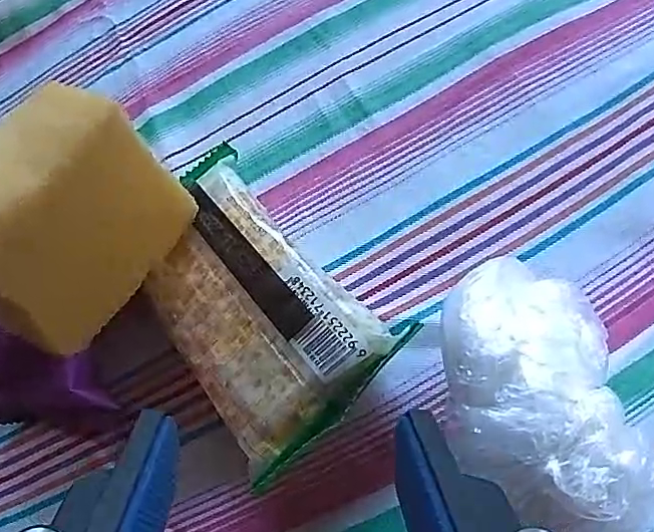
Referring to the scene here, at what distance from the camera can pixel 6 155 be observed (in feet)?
0.465

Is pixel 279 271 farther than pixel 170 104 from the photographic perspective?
No

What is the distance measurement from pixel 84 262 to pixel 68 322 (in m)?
0.018

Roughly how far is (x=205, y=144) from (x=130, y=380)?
0.320 feet

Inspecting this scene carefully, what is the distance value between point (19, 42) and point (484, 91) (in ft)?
0.851

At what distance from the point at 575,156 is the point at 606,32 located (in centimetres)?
6.2

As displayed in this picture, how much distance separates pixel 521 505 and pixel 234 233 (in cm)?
11.2

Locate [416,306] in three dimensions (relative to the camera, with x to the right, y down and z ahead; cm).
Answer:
(2.7, 1.2, 18.6)

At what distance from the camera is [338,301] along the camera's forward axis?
0.165 m

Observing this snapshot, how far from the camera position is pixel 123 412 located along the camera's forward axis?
195mm

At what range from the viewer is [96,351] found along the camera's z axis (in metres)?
0.208

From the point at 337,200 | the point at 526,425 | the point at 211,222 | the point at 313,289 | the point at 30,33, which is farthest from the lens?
the point at 30,33

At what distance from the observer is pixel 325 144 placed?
22.3 centimetres

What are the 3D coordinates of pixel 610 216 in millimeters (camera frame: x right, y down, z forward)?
(90, -15, 181)

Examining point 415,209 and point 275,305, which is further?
point 415,209

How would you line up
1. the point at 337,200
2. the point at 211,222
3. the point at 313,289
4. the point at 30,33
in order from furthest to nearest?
the point at 30,33 → the point at 337,200 → the point at 211,222 → the point at 313,289

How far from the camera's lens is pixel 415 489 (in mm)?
100

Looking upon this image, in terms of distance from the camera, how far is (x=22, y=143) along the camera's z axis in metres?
0.144

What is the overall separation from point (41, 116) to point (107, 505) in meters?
0.108

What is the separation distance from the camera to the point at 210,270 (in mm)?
182

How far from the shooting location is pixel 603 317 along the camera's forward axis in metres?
0.168

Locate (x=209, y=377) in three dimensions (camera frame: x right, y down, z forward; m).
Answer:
(-0.033, 0.032, 0.169)

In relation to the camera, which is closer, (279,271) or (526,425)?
(526,425)
